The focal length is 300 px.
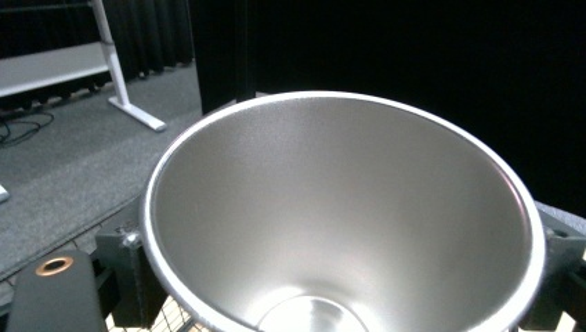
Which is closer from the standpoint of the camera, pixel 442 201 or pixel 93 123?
pixel 442 201

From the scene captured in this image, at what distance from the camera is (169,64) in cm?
237.4

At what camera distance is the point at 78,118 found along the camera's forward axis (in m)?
1.761

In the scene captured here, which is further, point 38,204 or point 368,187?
point 38,204

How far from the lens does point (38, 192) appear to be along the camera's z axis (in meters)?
1.297

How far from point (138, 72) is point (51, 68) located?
2.205ft

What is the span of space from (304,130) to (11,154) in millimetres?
1959

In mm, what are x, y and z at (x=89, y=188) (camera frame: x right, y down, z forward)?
(-919, 102, 1341)

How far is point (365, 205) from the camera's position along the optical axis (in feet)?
0.336

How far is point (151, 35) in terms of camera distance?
6.976ft

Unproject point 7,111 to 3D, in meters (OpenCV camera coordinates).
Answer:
(-1.671, -0.321, 1.745)

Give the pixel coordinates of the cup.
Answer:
(346, 213)

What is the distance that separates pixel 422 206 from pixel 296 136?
0.044m

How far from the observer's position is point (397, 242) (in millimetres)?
96

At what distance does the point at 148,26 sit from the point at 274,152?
2.432m

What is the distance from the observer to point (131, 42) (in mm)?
2055

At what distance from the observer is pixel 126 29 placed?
1.988m

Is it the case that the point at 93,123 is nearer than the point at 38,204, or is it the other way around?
the point at 38,204
